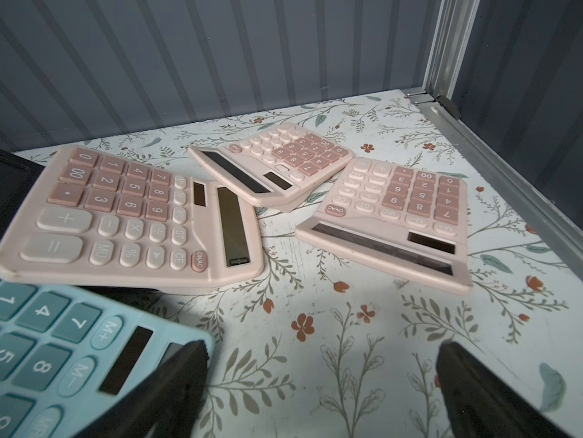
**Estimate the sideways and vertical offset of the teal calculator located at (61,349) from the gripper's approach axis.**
Left by 14.6 centimeters; down by 3.4 centimeters

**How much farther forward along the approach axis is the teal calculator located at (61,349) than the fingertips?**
2.6 centimeters

